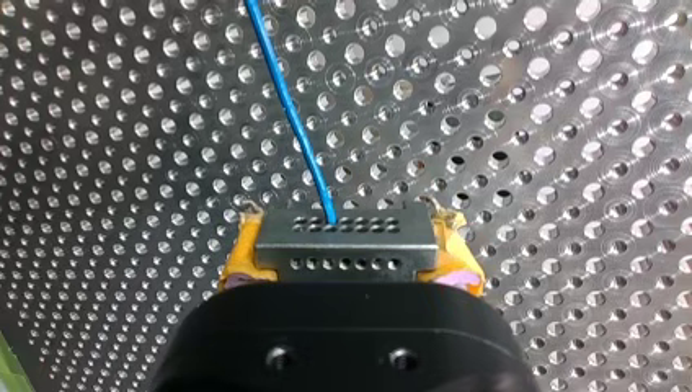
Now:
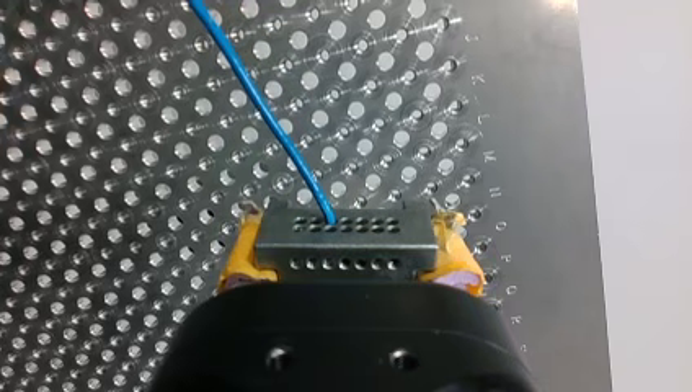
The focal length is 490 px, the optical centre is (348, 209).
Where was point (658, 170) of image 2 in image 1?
out of view
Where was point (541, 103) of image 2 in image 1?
out of view
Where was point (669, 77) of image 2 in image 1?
out of view
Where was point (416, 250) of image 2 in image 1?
moved
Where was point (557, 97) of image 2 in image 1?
out of view
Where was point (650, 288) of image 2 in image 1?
out of view
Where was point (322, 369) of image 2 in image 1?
on the gripper
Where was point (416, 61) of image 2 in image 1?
out of view
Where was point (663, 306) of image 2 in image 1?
out of view
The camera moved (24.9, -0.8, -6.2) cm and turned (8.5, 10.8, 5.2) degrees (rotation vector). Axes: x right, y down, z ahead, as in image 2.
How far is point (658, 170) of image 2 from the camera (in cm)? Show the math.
In image 1: out of view, so can't triangulate
Depth ~ 29.0 cm
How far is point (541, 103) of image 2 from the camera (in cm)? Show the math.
In image 1: out of view, so can't triangulate
Depth ~ 27.4 cm
